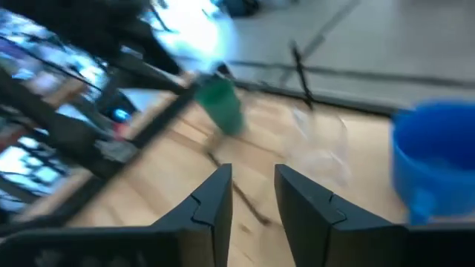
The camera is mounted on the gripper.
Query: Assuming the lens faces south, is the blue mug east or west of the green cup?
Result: West
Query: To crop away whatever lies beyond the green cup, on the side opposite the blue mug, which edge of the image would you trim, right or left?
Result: Left
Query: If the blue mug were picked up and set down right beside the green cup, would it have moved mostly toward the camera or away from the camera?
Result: Away from the camera
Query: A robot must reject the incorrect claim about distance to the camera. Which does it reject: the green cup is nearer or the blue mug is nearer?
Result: The green cup is nearer
